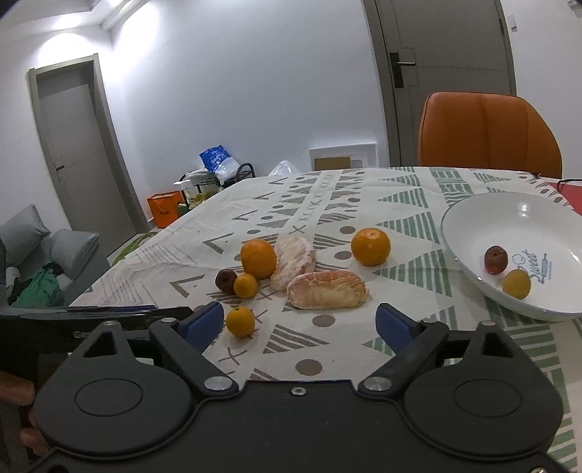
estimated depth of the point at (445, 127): 61.2 centimetres.
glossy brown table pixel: Not in frame.
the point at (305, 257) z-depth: 27.0 centimetres.
